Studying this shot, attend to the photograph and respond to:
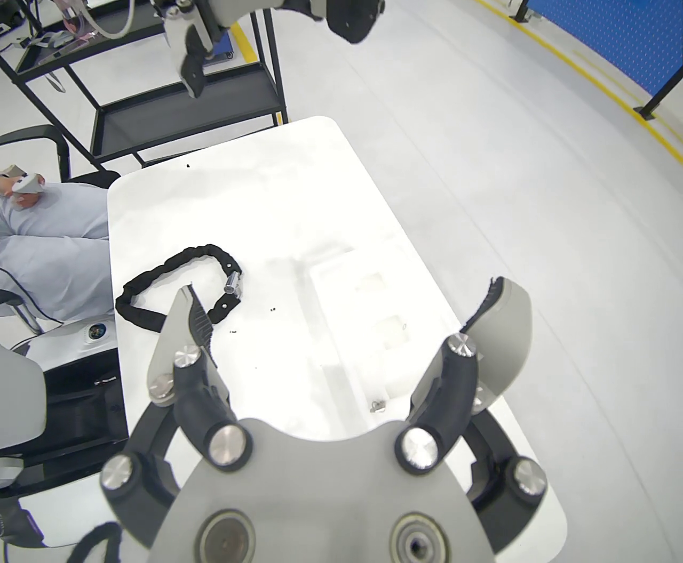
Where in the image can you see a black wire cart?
(188,107)

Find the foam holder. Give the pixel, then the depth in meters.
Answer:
[368, 330], 0.428 meters

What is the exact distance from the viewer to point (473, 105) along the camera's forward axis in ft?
5.221

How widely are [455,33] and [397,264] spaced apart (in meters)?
2.691

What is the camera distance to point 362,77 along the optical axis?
5.665ft

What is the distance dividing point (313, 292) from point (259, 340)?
0.130m

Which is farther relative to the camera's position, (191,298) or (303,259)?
(303,259)

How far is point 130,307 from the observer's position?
458 mm

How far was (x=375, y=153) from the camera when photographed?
56.71 inches

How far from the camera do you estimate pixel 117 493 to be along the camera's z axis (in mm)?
58

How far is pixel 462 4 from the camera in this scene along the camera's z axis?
2.248m

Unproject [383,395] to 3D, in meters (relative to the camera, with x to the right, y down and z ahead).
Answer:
(0.081, 0.193, 0.385)

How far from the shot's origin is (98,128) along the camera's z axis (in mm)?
966

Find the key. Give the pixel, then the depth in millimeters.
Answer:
(378,407), 376 millimeters

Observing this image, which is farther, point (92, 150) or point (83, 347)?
point (92, 150)

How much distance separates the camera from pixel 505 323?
0.260 ft

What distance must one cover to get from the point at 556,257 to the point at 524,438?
1.148 meters

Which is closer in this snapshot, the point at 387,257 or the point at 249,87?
the point at 387,257

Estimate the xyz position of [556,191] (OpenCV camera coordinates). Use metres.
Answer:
(1.251, -0.436, 1.310)

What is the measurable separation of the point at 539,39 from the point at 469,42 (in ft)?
2.313
